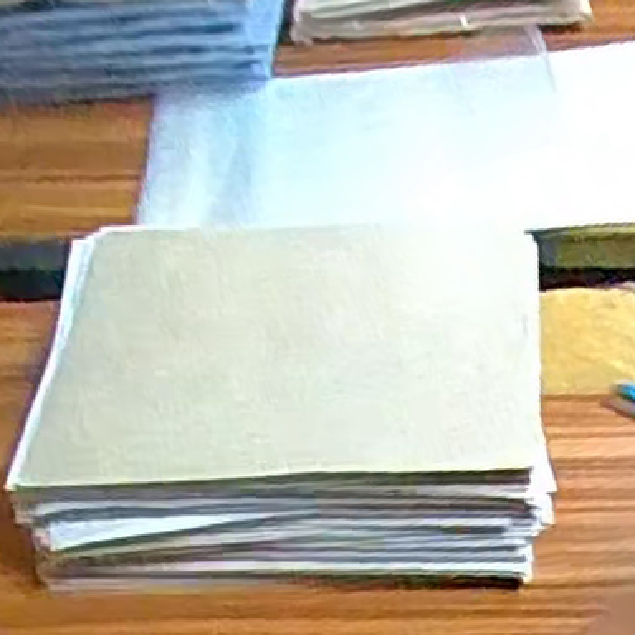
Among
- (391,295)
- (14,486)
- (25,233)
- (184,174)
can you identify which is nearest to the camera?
(14,486)

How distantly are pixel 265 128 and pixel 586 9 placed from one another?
0.966 ft

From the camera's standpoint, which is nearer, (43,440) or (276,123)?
(43,440)

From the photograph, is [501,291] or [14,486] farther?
[501,291]

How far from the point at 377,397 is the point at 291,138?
0.41 metres

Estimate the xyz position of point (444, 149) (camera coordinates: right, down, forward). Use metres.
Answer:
(0.106, -0.140, 1.003)

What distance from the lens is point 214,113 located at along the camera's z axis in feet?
3.12

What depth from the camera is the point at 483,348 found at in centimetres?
61.7

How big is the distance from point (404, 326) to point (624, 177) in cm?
48.2

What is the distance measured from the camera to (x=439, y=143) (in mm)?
993

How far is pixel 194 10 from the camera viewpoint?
0.92 metres

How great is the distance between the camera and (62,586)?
0.62 metres

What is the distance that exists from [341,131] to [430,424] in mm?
435

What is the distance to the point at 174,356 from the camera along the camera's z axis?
2.083 ft

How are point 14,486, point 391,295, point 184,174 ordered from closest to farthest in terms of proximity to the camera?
point 14,486 < point 391,295 < point 184,174

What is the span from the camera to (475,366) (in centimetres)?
61.0

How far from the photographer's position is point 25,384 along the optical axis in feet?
2.42

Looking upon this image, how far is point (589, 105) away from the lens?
101.5cm

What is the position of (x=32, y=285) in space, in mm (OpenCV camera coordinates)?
(-207, -23, 894)

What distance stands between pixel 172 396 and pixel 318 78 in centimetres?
41.2

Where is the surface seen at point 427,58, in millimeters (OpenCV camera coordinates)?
(91, -213, 997)

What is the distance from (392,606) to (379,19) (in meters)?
0.57

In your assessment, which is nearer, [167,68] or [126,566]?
[126,566]
